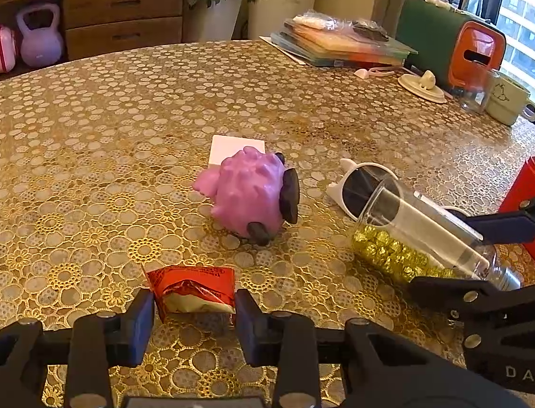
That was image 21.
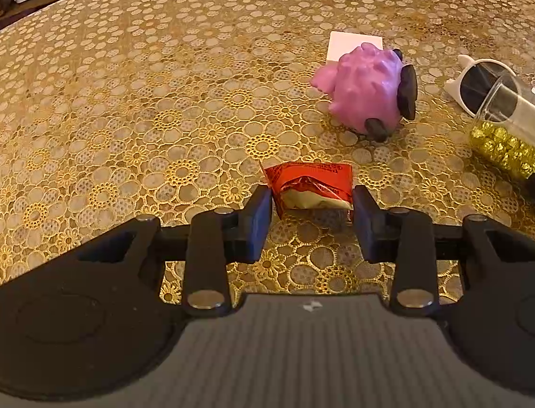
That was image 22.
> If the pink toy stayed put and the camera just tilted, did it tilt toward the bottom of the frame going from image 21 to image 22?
yes
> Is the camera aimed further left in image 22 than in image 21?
yes
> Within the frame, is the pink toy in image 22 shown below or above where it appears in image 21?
above
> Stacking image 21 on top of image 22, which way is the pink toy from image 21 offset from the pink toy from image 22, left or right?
left
